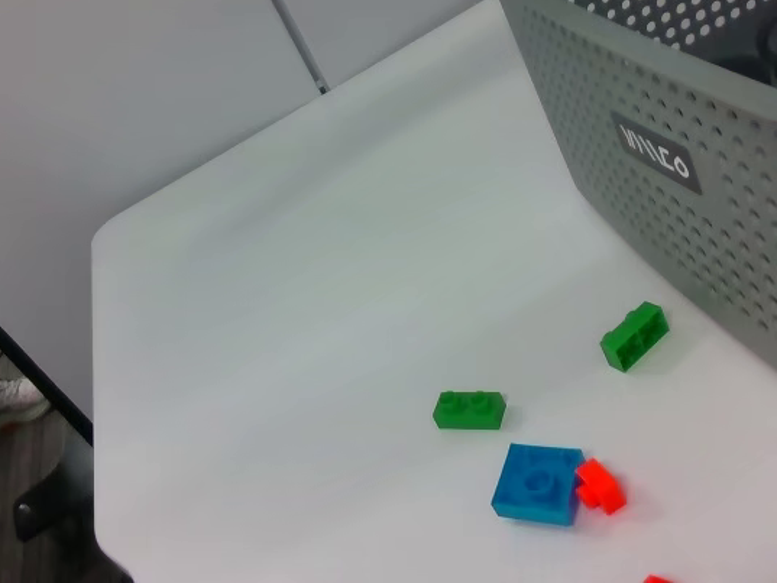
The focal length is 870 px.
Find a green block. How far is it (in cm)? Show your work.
Pixel: (624, 345)
Opposite edges: (607, 361), (660, 308)
Apparent size = √((660 - 607)² + (361 - 308)²) = 75 px
Physical size ≈ 3.4 cm
Distance from the camera = focal length × physical size / apparent size = 870 × 3.4 / 75 = 39.4 cm
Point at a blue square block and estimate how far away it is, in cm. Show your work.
Pixel: (537, 482)
Opposite edges: (499, 478), (574, 488)
Apparent size = √((574 - 499)² + (488 - 478)²) = 76 px
Physical size ≈ 3.1 cm
Distance from the camera = focal length × physical size / apparent size = 870 × 3.1 / 76 = 35.5 cm
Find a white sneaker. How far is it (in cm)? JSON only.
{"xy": [0, 402], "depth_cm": 200.7}
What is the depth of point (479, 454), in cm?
40.5
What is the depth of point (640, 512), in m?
0.347
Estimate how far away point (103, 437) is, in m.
0.554
